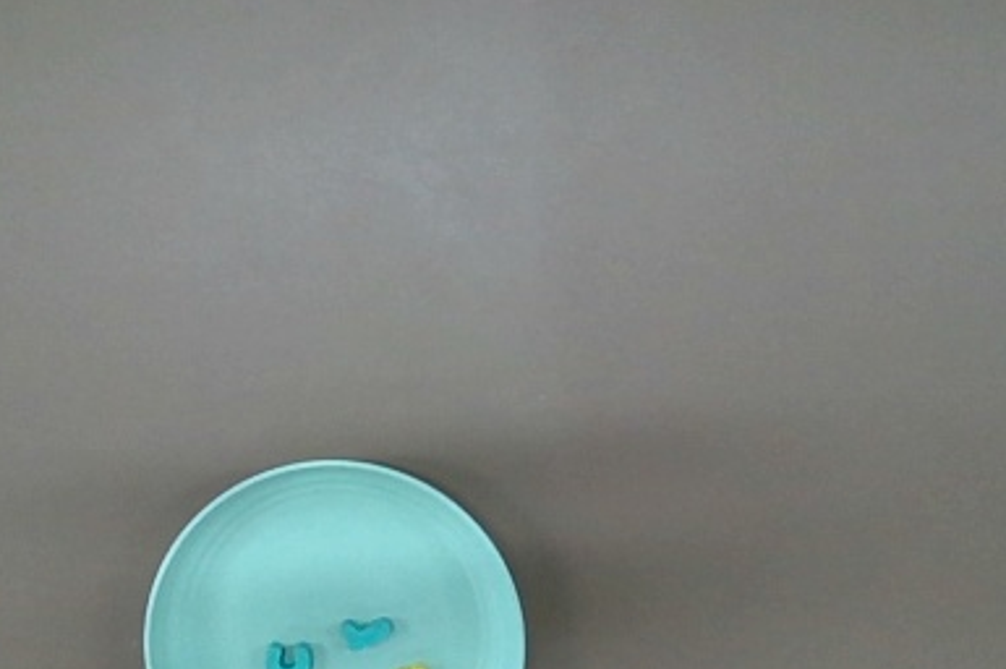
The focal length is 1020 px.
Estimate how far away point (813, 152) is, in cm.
52.3
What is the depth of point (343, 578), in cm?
54.4
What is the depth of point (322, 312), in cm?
53.5
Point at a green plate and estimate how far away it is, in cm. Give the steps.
Pixel: (304, 550)
Opposite edges: (145, 644), (523, 644)
Span in pixels = 523 - 145 = 378 px
Actual span: about 19.8 cm
Distance from the camera = focal length * actual span / span in pixels = 1020 * 19.8 / 378 = 53.4 cm
